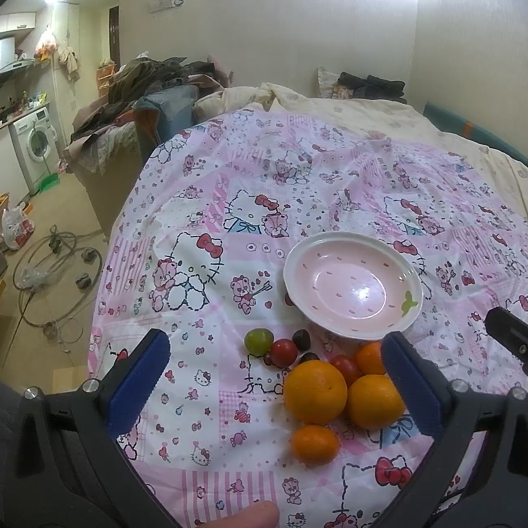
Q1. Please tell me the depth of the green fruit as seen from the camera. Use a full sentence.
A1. By my estimate, the green fruit is 25.0 cm from the camera.

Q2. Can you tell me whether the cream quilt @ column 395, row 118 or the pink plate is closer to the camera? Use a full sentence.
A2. Measured from the camera, the closer of the cream quilt and the pink plate is the pink plate.

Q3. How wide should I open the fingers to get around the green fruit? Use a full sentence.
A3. For the green fruit, the width is 2.9 cm.

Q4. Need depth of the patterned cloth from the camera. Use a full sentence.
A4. The depth at the patterned cloth is 36.1 cm.

